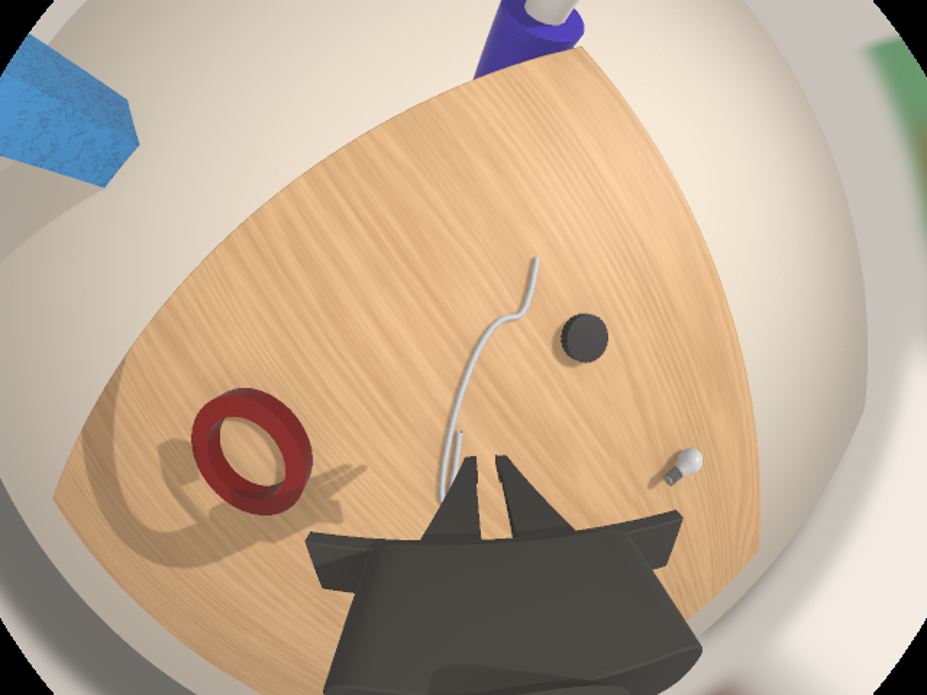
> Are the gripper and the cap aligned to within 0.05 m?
nope
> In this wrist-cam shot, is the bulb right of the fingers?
yep
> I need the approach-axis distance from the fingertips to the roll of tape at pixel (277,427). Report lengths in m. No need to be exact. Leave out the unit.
0.06
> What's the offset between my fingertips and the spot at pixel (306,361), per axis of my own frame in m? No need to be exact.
left 0.13, then up 0.03, then forward 0.09
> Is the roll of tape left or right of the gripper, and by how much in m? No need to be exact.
left 0.15
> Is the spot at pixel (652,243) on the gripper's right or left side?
right
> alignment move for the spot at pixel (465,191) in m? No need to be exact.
left 0.01, then up 0.16
